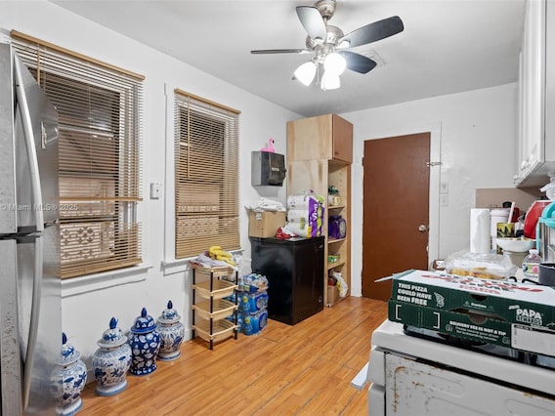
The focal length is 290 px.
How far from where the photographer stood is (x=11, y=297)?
0.86 meters

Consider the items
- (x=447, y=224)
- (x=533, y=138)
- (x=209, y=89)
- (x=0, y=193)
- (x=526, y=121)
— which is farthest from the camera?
(x=447, y=224)

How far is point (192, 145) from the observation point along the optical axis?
103 inches

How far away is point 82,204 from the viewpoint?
189 cm

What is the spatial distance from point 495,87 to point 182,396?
396 centimetres

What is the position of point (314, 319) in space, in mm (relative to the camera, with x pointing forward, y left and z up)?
(3136, -383, -1186)

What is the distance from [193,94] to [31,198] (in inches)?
76.8

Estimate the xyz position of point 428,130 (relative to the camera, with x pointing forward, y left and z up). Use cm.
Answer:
(348, -174, 90)

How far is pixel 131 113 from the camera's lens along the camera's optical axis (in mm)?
2180

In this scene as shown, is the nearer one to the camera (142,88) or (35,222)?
(35,222)

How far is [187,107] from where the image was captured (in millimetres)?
2566

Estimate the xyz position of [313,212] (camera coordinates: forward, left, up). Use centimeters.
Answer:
(329, -39, -5)

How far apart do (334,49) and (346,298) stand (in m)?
2.99

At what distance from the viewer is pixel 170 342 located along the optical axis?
2183mm

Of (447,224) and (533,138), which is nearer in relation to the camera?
(533,138)

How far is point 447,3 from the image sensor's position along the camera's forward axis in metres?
1.82

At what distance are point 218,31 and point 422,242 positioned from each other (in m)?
3.03

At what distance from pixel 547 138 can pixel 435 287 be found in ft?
2.65

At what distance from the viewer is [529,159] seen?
1583 millimetres

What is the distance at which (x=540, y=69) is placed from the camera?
1.15 metres

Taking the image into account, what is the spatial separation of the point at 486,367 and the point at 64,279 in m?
2.13

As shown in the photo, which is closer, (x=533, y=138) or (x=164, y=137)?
(x=533, y=138)

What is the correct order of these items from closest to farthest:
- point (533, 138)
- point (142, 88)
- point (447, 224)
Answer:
point (533, 138)
point (142, 88)
point (447, 224)
